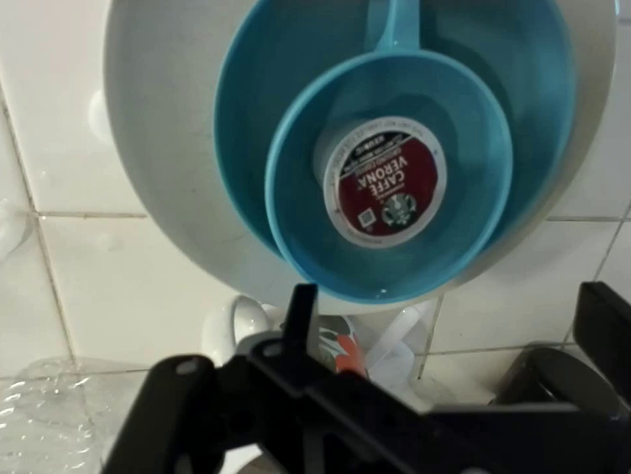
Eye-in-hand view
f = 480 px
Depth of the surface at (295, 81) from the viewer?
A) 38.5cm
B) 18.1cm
B
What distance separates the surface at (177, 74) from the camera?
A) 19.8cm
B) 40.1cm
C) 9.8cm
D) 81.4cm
A
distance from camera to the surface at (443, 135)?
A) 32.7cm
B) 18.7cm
B
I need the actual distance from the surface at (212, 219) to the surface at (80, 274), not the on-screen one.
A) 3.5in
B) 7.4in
A
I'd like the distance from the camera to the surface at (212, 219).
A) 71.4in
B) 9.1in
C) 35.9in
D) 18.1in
B
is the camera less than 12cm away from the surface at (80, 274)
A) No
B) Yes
A
